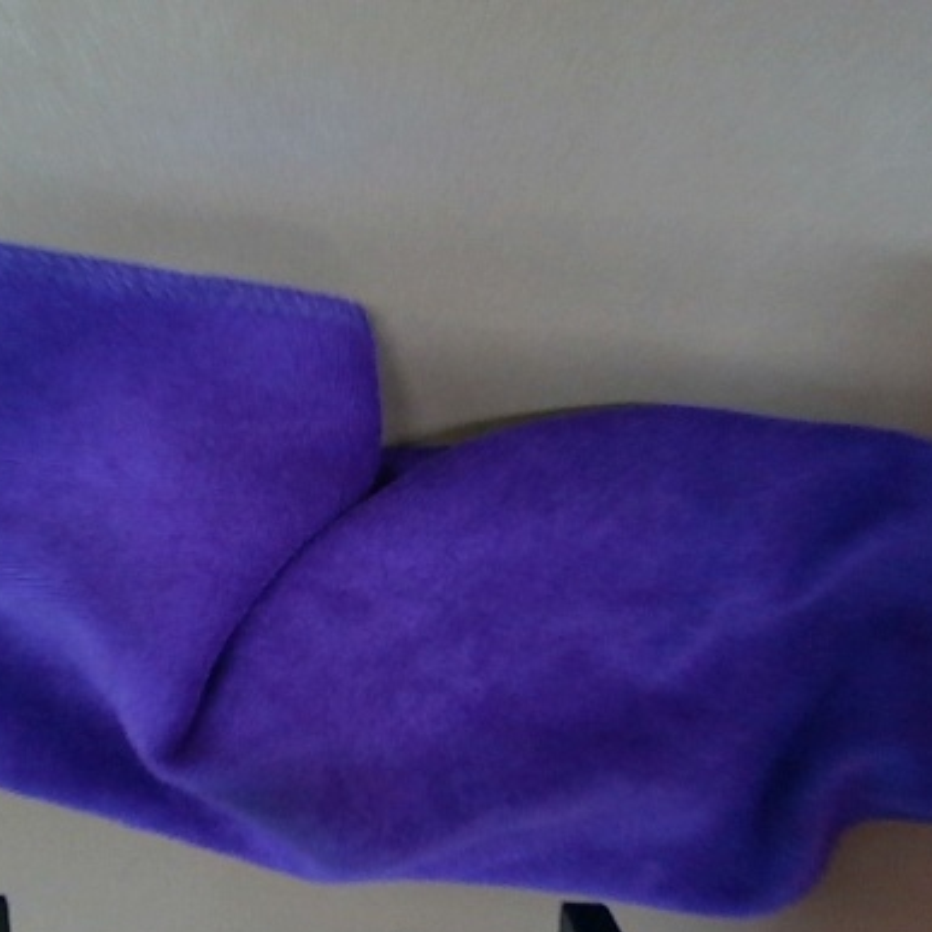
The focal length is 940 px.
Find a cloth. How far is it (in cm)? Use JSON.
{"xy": [468, 651], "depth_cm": 21.6}
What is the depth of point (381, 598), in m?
0.207
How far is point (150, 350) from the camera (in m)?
0.200
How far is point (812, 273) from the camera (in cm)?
20.6
